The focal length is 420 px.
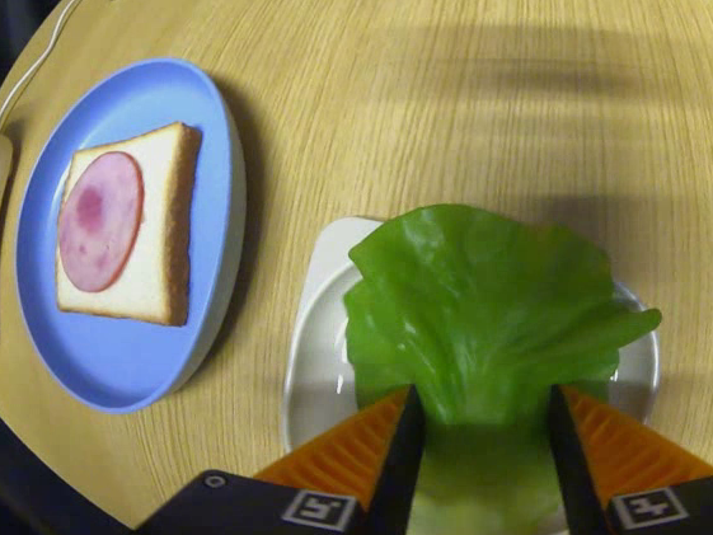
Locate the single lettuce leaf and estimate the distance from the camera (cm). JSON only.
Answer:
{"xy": [484, 313], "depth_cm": 13.6}

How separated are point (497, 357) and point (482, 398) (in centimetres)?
1.8

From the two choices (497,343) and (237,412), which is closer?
(497,343)

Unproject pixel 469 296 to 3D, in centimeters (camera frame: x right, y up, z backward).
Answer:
(3.8, -1.2, -13.9)

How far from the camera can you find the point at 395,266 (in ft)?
0.485

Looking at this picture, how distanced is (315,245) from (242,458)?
132 mm

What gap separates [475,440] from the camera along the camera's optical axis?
132 millimetres

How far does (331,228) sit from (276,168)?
56 mm

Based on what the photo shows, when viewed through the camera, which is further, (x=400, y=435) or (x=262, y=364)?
(x=262, y=364)

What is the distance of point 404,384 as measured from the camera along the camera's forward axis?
0.487 feet

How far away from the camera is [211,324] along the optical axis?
0.174 metres

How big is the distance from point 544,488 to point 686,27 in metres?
0.267

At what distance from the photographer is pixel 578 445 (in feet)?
0.314

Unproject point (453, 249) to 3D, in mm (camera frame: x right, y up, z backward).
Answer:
(34, 7, -143)

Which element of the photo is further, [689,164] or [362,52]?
[362,52]

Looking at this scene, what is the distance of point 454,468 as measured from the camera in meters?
0.134

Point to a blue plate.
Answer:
(107, 364)

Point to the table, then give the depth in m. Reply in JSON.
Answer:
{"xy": [553, 95], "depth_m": 0.158}

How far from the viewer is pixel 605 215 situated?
14.6 cm

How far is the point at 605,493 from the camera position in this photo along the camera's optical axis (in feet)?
0.230
